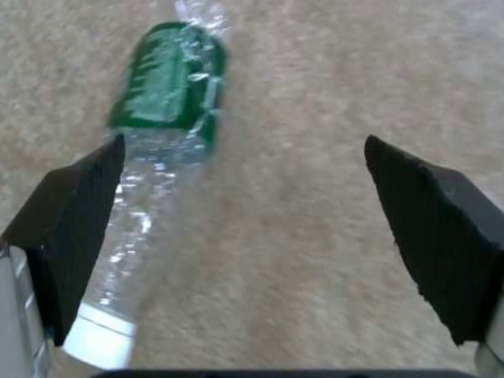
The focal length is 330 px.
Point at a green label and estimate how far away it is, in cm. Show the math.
Location: (170, 87)
Edge pixels: (129, 70), (222, 90)
Apparent size = sqrt((222 - 129)^2 + (90 - 70)^2) = 95 px
True size ≈ 6.1 cm
Distance = focal length * true size / apparent size = 330 * 6.1 / 95 = 21.2 cm
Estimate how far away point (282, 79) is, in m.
0.224
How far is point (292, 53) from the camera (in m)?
0.230
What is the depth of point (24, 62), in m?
0.234
